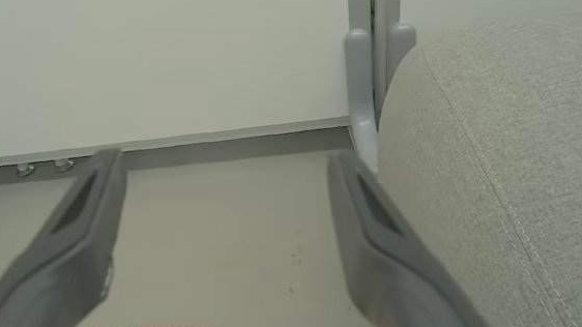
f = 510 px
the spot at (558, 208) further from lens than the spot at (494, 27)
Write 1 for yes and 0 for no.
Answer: 0
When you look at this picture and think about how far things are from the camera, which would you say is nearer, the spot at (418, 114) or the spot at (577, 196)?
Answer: spot at (577, 196)
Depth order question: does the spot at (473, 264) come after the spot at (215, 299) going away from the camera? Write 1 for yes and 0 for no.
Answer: 0
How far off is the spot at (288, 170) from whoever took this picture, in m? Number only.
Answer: 0.922
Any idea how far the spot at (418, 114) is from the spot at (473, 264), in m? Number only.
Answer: 0.174
